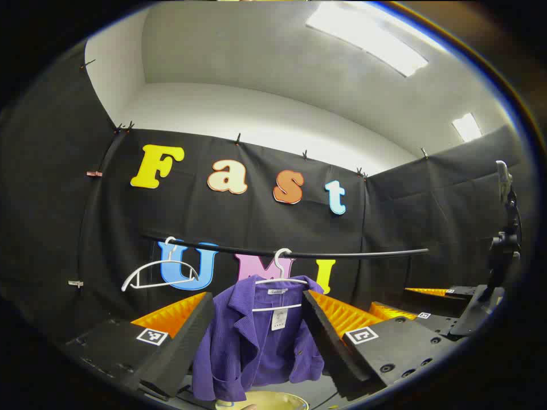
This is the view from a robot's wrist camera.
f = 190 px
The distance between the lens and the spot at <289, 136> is 160.7 cm.
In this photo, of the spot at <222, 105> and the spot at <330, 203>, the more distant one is the spot at <222, 105>.
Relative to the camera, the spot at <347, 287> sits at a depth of 103.3 cm.
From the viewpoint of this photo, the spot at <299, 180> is 117.7 cm away.
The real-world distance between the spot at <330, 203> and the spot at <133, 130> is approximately 151.1 cm.
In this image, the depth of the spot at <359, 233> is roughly 113.0 cm.
